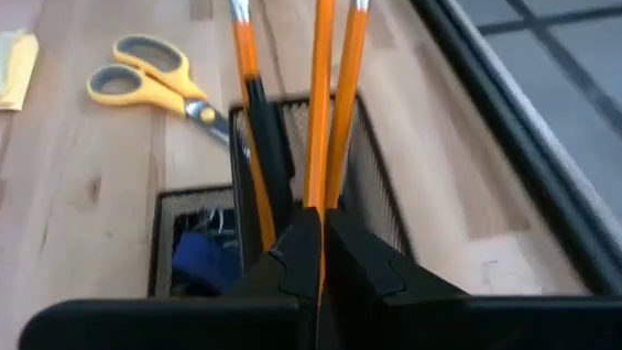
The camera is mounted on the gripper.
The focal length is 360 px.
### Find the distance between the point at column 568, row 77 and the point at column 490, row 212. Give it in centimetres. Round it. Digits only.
158

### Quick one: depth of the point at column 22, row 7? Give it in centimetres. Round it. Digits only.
33

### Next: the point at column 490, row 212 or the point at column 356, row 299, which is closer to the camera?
point at column 356, row 299

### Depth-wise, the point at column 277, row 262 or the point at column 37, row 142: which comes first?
point at column 277, row 262

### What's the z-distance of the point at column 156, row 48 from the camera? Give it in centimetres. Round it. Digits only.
29

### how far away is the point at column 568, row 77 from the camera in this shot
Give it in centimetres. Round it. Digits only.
145

